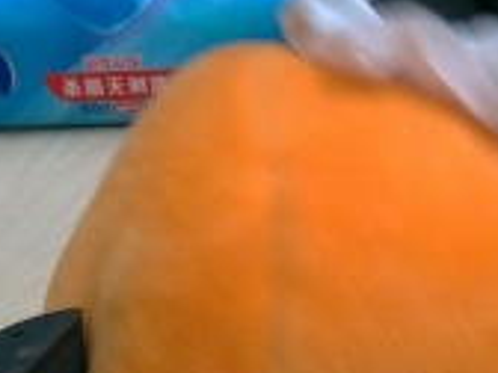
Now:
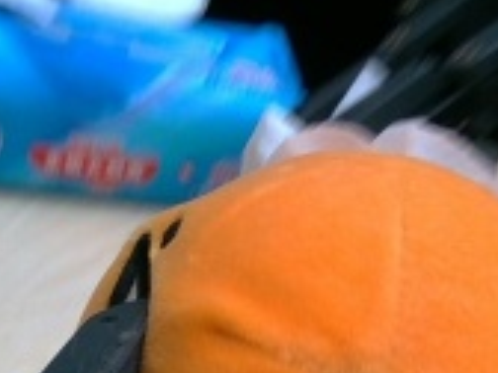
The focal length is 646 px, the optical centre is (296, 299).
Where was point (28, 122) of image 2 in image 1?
[37, 49]
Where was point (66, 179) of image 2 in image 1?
[89, 104]
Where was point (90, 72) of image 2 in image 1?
out of view
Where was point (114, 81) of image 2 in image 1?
out of view
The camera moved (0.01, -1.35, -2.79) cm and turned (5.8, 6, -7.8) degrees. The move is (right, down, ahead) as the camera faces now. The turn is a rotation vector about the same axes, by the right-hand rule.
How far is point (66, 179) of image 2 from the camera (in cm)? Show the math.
Same point in image 1: (89, 104)
Lens distortion: small
With the camera's turn undone = (89, 104) rotated by (-5.8, -6, 7.8) degrees = (43, 137)
Shift in y = 137 − 179 = -42 px
Pixels from centre = 137 − 299 = -162 px
Depth = (focal length × move down − pixels from centre × move ahead) / shift = (646 × (-1.35) − (-162) × (-2.79)) / (-42) = (-872.1 − 451.98) / (-42) = -1324.08 / (-42) = 31.5 cm
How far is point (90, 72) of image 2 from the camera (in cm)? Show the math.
Same point in image 1: out of view, so can't triangulate
Estimated depth ≈ 29.7 cm
